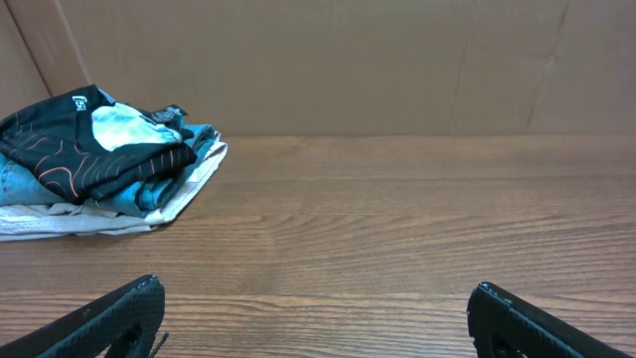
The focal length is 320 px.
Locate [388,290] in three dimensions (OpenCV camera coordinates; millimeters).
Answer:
(64, 103, 300)

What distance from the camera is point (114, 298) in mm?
75

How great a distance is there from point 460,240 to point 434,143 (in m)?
0.260

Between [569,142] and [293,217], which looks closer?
[293,217]

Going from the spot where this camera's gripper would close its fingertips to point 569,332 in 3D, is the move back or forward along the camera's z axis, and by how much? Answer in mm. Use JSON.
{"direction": "back", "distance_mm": 31}

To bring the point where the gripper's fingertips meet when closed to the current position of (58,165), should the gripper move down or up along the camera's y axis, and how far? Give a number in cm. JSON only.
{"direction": "up", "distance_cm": 4.9}

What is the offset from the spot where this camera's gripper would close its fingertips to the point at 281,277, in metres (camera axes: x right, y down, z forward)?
(-0.036, 0.062, 0.221)

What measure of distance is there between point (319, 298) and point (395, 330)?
0.070 metres

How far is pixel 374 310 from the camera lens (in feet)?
0.925

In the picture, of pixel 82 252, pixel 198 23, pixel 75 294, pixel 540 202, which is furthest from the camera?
pixel 198 23

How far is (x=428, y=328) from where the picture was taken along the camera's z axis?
266 millimetres

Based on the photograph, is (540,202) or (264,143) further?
(264,143)

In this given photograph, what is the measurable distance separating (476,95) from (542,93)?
115 millimetres

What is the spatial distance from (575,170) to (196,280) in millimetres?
549

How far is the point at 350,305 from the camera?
0.940 ft

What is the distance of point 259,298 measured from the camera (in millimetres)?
295

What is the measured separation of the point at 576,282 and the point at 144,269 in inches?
16.68

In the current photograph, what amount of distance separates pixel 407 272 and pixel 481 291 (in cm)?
24.0

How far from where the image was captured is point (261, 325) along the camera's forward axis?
0.272m

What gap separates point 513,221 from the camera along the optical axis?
0.383 metres

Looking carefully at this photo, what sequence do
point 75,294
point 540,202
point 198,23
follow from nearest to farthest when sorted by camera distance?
1. point 75,294
2. point 540,202
3. point 198,23

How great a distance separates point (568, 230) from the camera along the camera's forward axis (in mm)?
367

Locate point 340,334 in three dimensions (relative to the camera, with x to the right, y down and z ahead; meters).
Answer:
(0.017, 0.126, 0.263)

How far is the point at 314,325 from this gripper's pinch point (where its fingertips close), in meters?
0.196

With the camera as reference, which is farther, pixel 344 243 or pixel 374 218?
pixel 374 218

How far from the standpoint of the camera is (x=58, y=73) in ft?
1.916

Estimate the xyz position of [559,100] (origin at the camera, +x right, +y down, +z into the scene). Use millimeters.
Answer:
(430, -141, 570)
